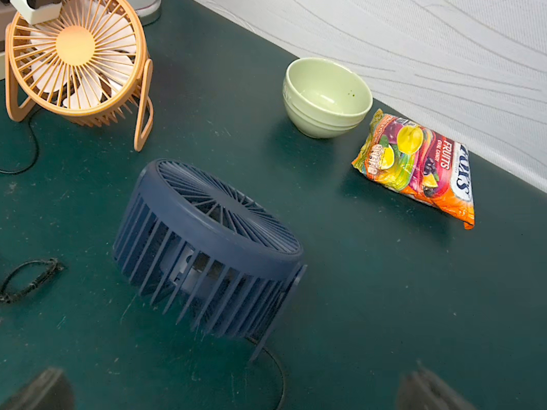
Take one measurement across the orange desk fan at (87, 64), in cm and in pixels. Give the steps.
Actual size ~ 14.0 cm
Opposite edges: (5, 64), (152, 64)
Size in the image = 152 - 5 = 147 px
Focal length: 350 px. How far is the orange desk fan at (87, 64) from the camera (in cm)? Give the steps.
Distance from the camera = focal length * actual size / size in the image = 350 * 14.0 / 147 = 33.3 cm
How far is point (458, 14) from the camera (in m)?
0.48
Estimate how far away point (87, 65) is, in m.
0.36
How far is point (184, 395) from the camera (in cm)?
26.5
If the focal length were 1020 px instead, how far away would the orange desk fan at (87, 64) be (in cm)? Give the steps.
Distance from the camera = focal length * actual size / size in the image = 1020 * 14.0 / 147 = 97.1 cm
